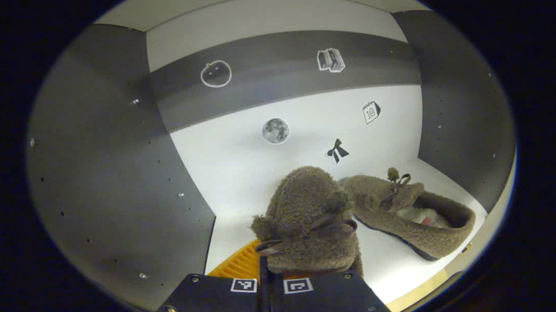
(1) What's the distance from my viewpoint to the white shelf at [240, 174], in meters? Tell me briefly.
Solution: Its depth is about 0.26 metres.
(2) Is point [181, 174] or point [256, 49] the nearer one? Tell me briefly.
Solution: The closer one is point [256, 49].
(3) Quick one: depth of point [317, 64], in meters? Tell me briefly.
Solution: Approximately 0.20 metres.
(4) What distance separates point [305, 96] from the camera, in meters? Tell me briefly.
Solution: Roughly 0.22 metres.
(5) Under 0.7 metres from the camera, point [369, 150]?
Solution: yes
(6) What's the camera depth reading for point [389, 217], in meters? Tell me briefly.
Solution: It's about 0.16 metres away.
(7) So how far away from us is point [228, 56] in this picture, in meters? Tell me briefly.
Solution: Looks like 0.18 metres.
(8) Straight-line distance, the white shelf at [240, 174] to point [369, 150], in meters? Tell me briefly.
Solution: Estimated: 0.24 metres.
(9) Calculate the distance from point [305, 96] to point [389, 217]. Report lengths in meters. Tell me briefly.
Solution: approx 0.22 metres
